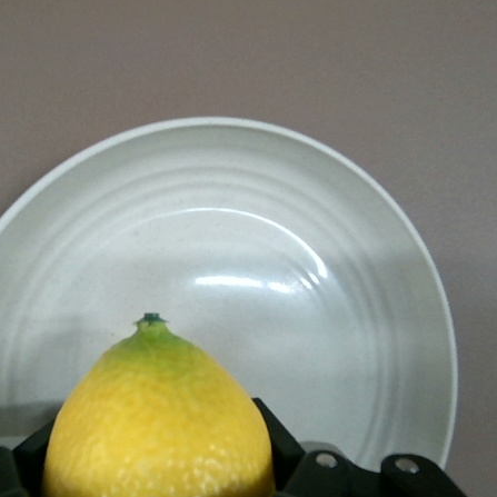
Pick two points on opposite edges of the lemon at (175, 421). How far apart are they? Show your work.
Actual size ≈ 5.4 cm
Endpoints: (55, 421), (262, 421)
Size in pixels = 262 - 55 = 207 px
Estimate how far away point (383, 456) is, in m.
0.178
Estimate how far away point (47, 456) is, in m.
0.107
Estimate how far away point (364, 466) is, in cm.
10.6
